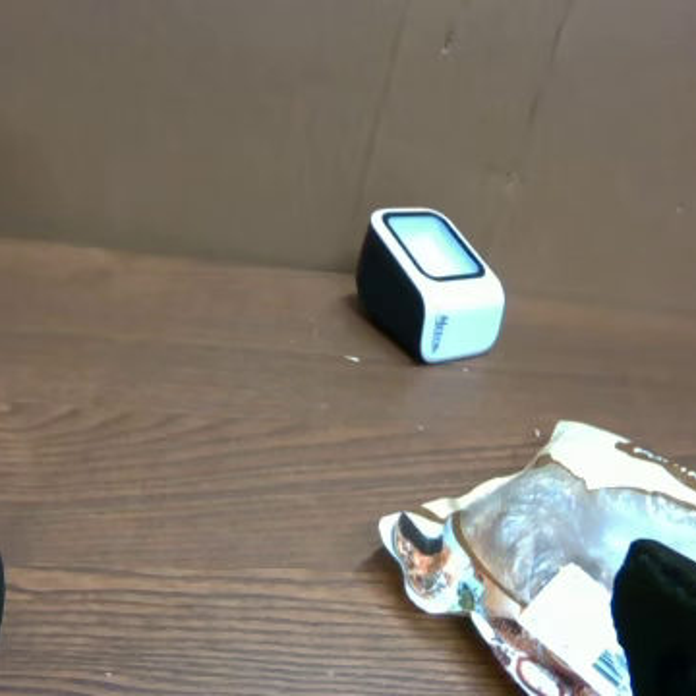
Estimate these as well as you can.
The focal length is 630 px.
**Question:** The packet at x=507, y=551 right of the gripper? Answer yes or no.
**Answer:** yes

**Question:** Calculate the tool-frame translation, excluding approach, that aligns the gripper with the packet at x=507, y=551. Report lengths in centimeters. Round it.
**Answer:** right: 11 cm, down: 15 cm

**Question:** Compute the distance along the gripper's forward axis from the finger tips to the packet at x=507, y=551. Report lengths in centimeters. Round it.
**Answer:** approximately 16 cm

